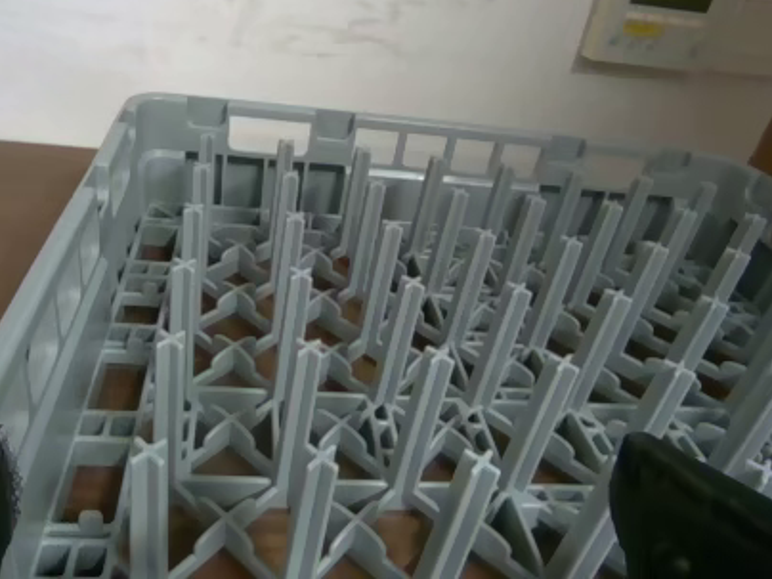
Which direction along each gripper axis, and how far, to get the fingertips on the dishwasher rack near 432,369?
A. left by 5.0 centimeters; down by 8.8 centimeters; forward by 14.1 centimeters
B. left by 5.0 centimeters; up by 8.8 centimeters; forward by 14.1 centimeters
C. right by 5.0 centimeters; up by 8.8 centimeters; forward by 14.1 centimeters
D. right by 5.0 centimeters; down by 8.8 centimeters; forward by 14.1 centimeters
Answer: D.
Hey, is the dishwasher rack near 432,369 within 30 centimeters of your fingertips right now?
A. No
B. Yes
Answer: B.
